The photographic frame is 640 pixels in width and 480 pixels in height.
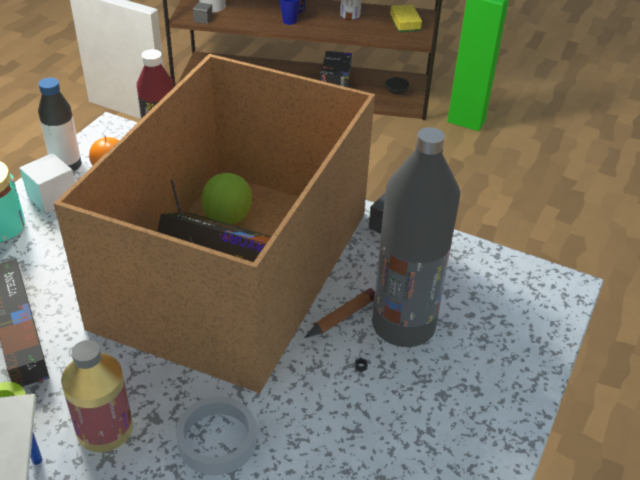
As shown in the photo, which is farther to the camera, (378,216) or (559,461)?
(559,461)

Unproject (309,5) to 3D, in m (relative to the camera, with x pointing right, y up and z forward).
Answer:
(-0.035, 0.783, 2.763)

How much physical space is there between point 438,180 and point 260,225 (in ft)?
1.325

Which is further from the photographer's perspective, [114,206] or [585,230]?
[585,230]

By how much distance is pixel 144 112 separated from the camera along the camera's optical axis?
1.353m

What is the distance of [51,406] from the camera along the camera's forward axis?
1.014m

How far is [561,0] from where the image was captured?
3.429 m

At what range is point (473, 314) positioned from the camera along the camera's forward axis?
114.9 cm

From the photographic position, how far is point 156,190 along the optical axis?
3.855 ft

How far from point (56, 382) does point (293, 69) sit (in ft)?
6.750

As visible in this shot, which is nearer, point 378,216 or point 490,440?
point 490,440

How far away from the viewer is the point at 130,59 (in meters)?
2.549

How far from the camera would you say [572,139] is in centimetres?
268.5

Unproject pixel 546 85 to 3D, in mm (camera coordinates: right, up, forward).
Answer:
(801, 547, 2928)

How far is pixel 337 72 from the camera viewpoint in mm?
2802

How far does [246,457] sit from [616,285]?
1.514 metres

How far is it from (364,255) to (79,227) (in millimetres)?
437
